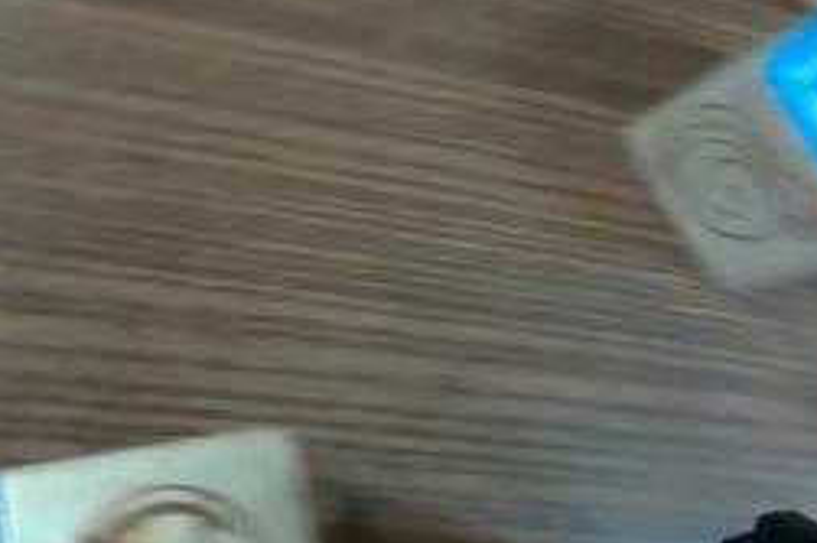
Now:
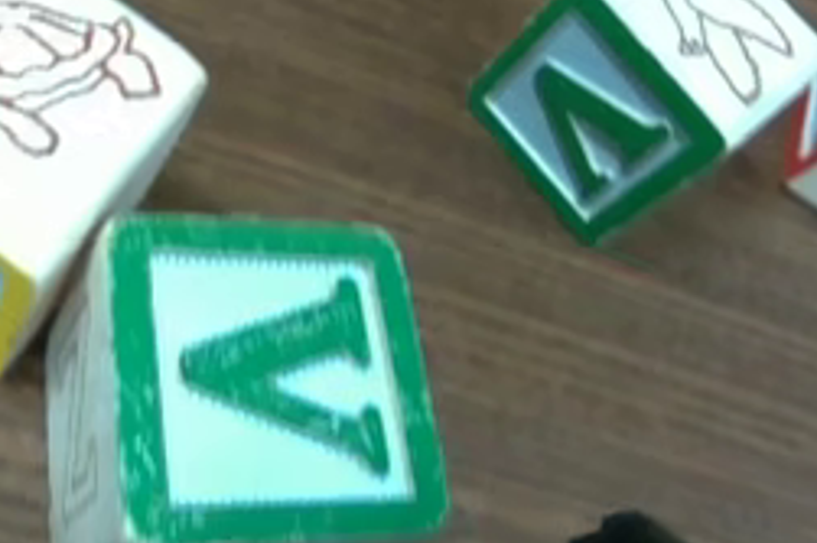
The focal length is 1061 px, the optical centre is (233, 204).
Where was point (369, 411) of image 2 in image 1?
out of view
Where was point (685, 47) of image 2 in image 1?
out of view
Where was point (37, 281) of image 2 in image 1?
out of view
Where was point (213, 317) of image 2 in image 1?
out of view
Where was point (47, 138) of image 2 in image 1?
out of view
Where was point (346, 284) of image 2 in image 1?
out of view
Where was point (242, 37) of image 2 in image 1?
out of view
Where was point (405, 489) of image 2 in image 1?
out of view
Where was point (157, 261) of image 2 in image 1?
out of view
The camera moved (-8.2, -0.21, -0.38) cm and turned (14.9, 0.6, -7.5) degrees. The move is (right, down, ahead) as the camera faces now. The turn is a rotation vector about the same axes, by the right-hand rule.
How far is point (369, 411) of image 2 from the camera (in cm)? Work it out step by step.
Same point in image 1: out of view, so can't triangulate
Depth by eye ~ 9.8 cm
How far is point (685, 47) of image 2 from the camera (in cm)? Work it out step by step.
Same point in image 1: out of view, so can't triangulate
Depth by eye ~ 13.9 cm
